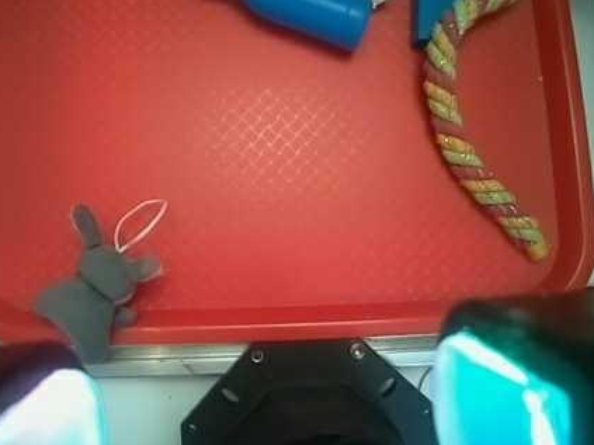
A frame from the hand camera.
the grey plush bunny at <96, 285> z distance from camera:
10 inches
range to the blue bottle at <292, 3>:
11 inches
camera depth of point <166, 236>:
11 inches
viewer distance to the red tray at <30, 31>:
11 inches
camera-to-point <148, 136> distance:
11 inches
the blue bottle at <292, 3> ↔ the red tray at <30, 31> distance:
7 inches
